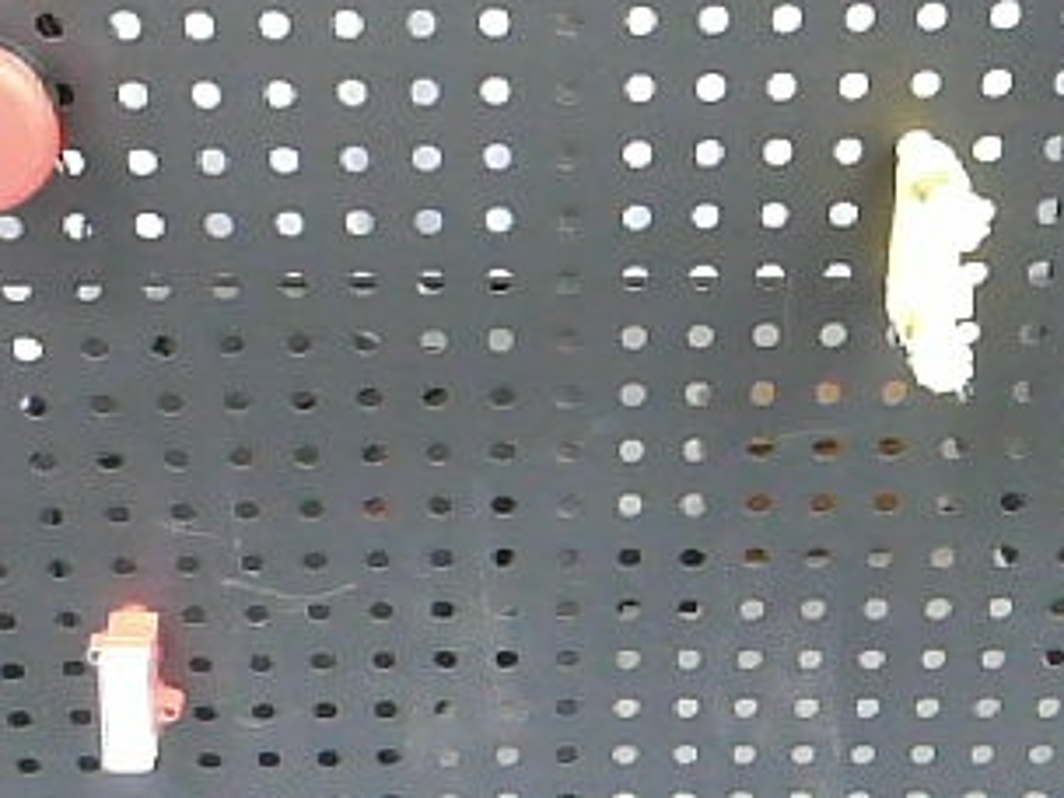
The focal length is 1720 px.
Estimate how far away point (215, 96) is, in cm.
37.5
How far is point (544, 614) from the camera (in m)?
0.44
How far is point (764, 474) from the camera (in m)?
0.42
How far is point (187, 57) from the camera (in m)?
0.37
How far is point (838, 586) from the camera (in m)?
0.44
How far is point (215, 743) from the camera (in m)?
0.46
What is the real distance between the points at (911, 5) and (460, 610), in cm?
18.9
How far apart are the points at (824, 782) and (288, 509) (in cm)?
16.5
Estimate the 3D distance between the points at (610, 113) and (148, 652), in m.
0.18
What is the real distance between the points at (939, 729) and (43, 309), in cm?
25.5
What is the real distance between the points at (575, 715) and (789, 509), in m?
0.08
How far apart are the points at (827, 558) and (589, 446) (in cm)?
6.8
